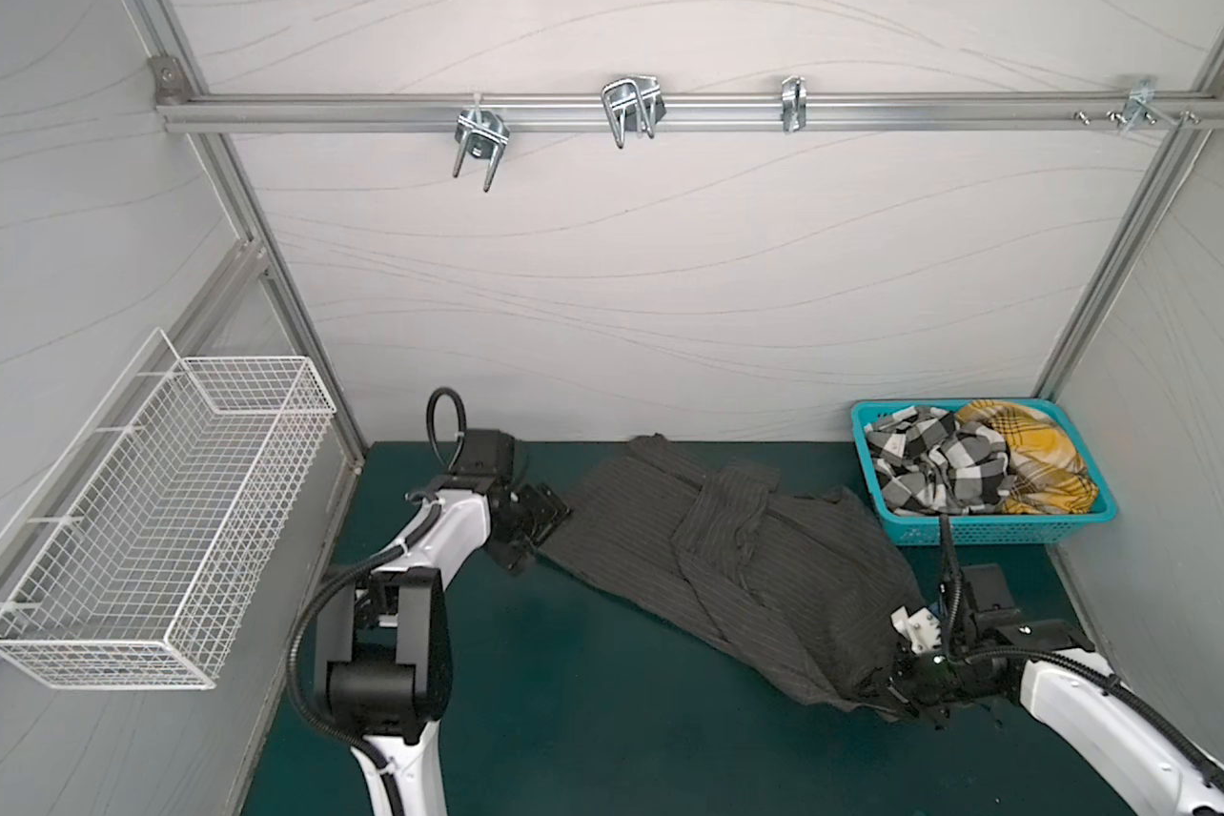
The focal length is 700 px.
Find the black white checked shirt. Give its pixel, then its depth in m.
(928, 460), 1.119 m
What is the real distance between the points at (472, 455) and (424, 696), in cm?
35.7
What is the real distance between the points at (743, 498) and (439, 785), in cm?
65.1
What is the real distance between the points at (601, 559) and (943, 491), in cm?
54.3
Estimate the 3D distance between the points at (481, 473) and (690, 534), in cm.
38.8
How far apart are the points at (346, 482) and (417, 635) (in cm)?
81.2
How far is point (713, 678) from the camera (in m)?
0.982
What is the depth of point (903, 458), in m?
1.138
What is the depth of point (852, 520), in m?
1.094
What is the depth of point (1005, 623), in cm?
65.2
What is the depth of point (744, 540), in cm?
107.6
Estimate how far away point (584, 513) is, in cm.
114.5
